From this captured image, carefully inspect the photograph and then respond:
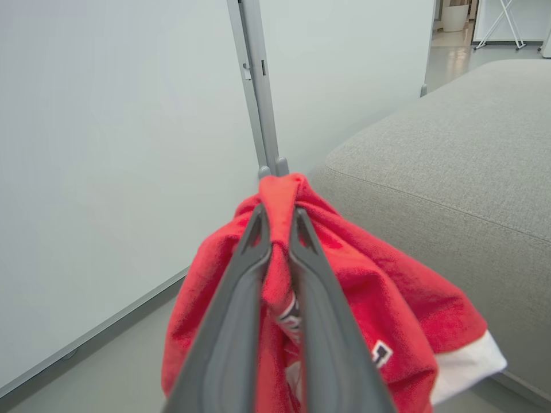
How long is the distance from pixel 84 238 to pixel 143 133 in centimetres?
23.1

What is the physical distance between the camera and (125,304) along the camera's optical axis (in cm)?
63.0

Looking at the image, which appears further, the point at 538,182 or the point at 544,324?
the point at 538,182

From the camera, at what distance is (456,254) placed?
0.383 meters

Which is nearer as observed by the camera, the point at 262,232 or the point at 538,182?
the point at 262,232

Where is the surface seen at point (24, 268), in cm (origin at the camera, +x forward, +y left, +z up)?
(47.0, 43.7, -10.8)

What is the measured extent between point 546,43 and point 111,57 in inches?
143.85

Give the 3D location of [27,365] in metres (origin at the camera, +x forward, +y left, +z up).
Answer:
(0.522, 0.484, -0.311)

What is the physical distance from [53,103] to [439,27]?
5.378m

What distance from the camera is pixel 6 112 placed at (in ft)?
1.271

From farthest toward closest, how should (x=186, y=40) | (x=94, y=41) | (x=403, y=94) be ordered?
(x=403, y=94) > (x=186, y=40) > (x=94, y=41)

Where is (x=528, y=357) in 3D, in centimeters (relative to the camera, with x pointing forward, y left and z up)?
(36.1, -33.3, -20.0)

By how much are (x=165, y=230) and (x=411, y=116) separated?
1.971ft

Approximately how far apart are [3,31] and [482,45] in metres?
4.442

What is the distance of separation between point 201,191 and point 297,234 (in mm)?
607

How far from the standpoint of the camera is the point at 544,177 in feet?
1.216

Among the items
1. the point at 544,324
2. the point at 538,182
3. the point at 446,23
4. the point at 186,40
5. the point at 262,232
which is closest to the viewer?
the point at 262,232

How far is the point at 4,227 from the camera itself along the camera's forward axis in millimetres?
432

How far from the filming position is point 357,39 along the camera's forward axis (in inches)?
34.09

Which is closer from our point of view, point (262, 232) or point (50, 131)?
point (262, 232)

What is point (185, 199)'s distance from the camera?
0.647 meters

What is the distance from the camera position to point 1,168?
1.332 feet

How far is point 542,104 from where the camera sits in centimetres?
55.0
